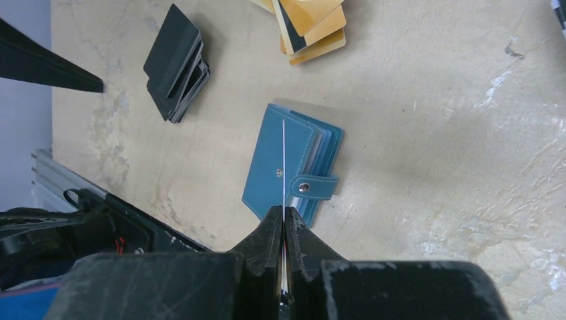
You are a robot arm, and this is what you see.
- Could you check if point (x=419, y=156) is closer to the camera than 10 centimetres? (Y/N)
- N
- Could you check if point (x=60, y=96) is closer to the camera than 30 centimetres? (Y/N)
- N
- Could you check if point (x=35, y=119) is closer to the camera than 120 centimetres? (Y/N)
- Y
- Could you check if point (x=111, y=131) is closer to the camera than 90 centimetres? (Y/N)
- Y
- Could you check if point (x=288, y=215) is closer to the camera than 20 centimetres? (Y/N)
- Y
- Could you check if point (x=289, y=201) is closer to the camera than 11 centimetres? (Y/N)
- N
